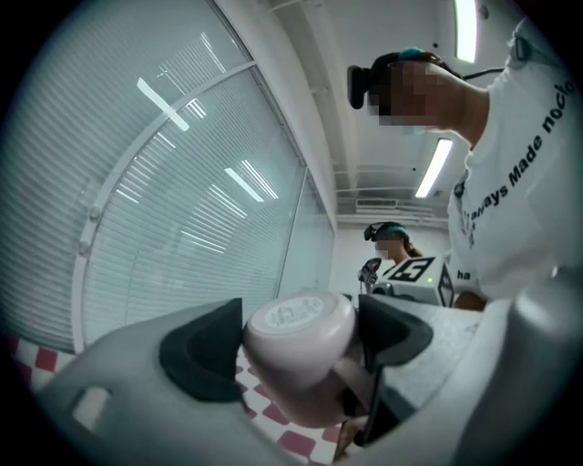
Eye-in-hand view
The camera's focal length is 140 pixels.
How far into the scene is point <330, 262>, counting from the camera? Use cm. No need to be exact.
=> Depth: 291 centimetres.
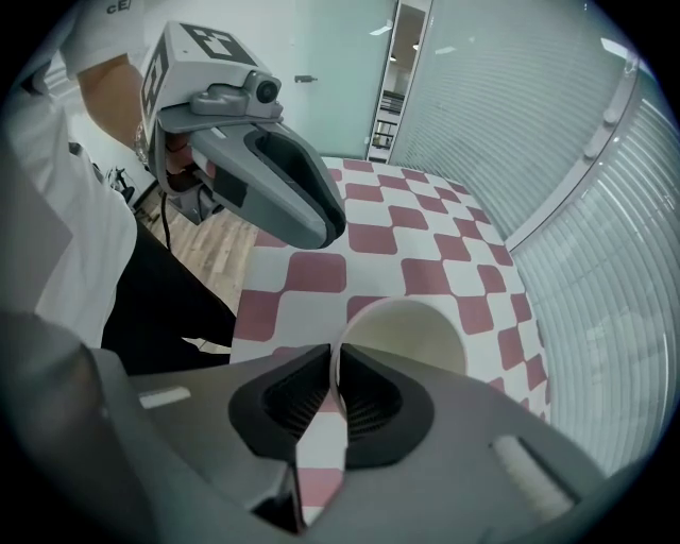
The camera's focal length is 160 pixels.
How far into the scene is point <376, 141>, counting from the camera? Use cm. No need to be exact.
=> Depth: 193 centimetres.
